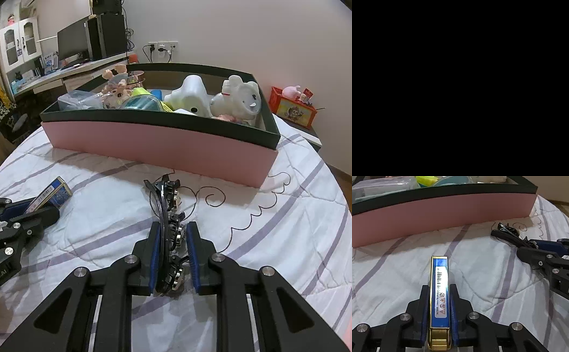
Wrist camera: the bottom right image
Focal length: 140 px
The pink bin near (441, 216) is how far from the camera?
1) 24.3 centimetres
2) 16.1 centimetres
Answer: 2
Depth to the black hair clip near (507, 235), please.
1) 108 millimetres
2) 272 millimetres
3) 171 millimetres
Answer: 3
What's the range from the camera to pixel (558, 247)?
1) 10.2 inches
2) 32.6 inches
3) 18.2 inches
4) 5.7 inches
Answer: 4
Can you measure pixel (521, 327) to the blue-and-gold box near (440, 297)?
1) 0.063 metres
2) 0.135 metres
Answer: 1
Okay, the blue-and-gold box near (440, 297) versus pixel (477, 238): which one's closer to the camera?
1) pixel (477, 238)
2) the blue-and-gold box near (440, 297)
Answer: 2
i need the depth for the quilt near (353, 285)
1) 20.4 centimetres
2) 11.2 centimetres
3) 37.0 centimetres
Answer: 2
